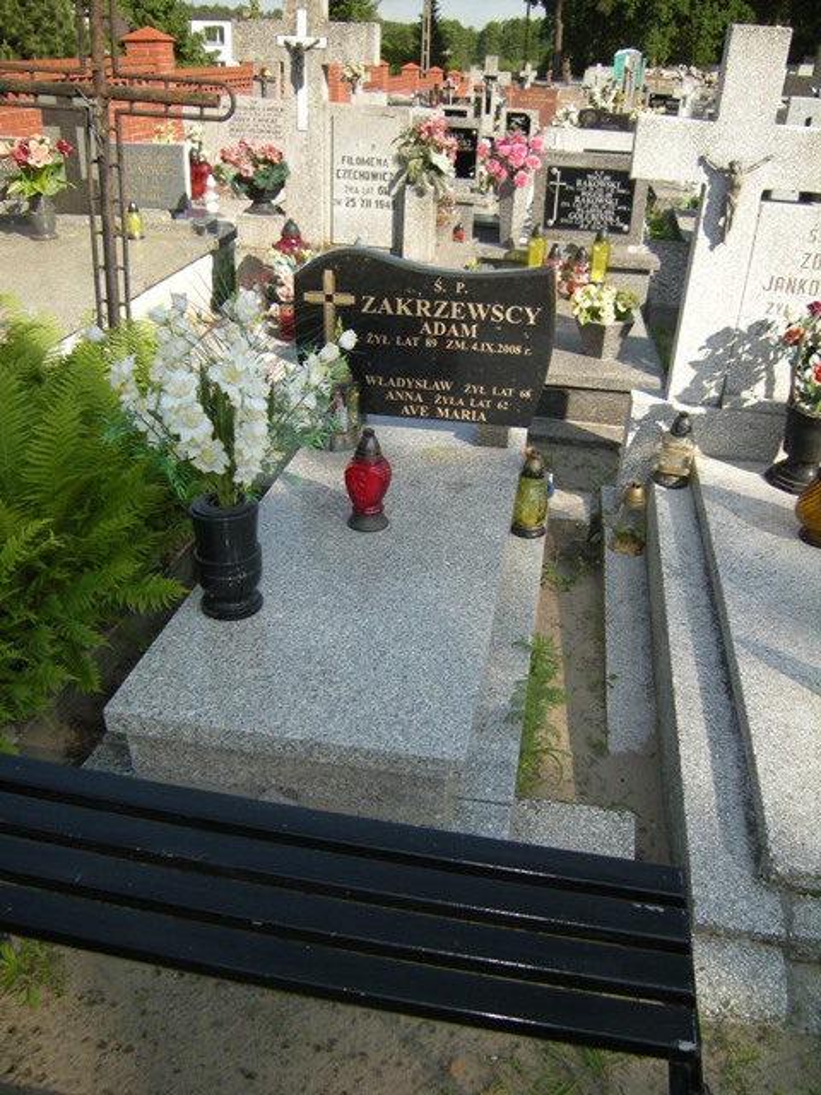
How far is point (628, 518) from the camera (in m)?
3.022
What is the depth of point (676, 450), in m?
3.067
